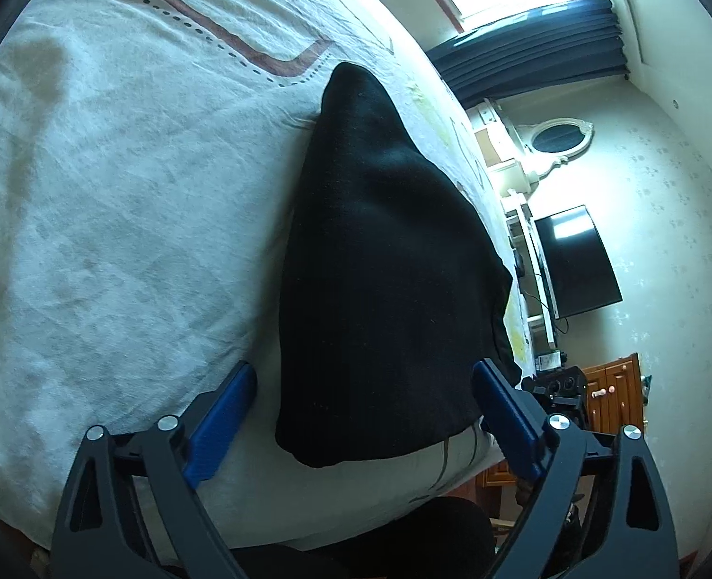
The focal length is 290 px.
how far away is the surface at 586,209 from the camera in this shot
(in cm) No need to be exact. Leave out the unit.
173
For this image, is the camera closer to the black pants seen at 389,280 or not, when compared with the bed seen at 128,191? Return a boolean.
False
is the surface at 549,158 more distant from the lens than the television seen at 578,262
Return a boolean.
True
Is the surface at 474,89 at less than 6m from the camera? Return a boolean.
True
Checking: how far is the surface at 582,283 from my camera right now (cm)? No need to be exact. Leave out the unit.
155
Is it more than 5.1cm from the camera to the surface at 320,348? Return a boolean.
True
